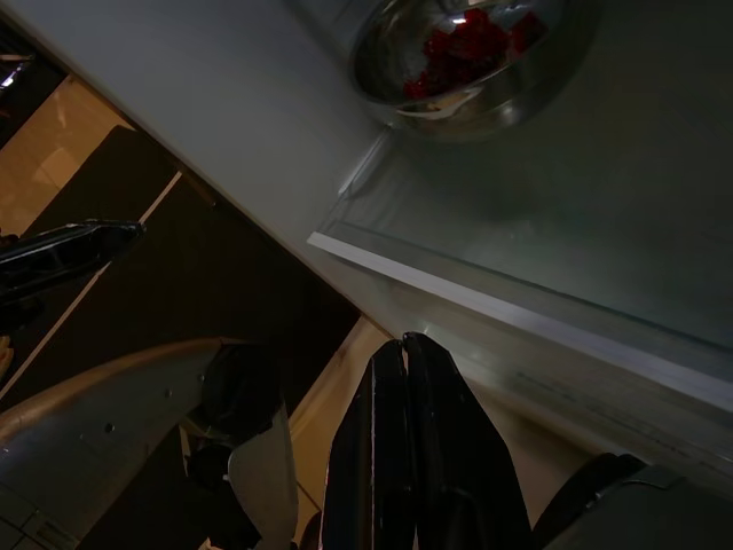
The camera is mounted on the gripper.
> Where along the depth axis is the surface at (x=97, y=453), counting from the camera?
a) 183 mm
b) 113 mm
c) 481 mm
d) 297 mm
d) 297 mm
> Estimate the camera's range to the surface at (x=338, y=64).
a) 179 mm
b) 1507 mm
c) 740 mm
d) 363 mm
d) 363 mm
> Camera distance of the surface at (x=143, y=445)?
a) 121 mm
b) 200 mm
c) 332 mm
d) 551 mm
c) 332 mm
